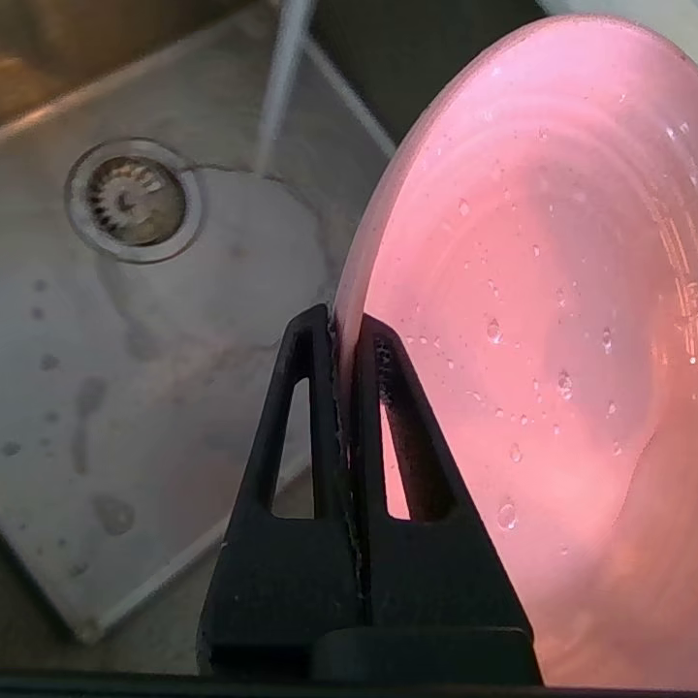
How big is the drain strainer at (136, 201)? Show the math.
True size ≈ 11.1 cm
Endpoints: (68, 201), (200, 201)
Size in pixels = 200 - 68 = 132 px
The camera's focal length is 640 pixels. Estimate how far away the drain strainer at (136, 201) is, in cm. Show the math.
Distance = focal length × true size / size in pixels = 640 × 11.1 / 132 = 53.8 cm
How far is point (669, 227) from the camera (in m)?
0.202
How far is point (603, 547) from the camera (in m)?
0.200
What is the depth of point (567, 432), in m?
0.196
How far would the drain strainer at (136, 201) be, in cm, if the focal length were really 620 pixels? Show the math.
Distance = focal length × true size / size in pixels = 620 × 11.1 / 132 = 52.1 cm
